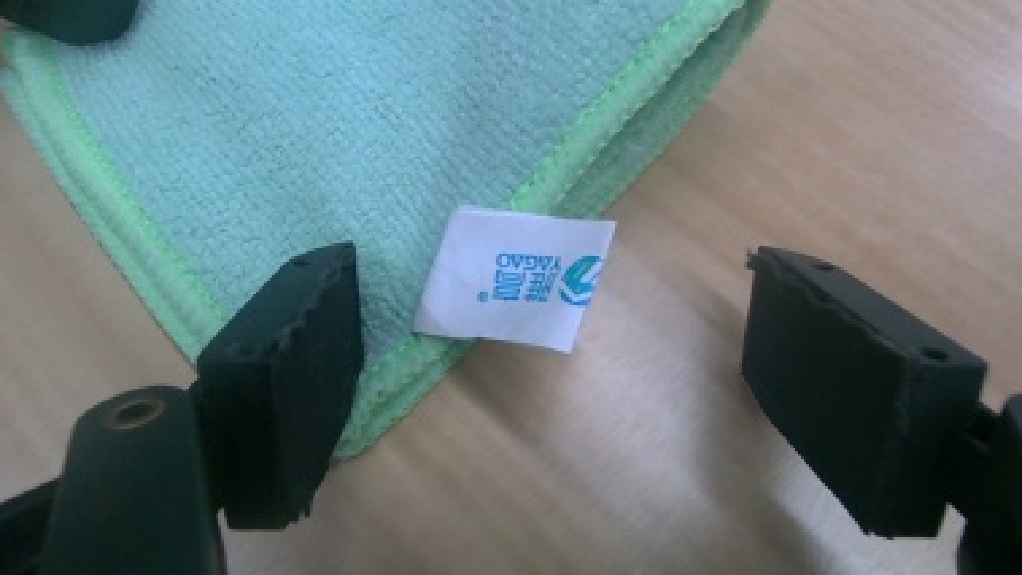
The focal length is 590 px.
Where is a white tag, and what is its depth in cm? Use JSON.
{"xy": [513, 276], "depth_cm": 10.0}
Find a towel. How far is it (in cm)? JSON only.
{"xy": [359, 79], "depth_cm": 12.2}
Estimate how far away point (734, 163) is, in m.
0.124
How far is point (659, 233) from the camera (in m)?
0.118
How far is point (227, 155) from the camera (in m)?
0.123
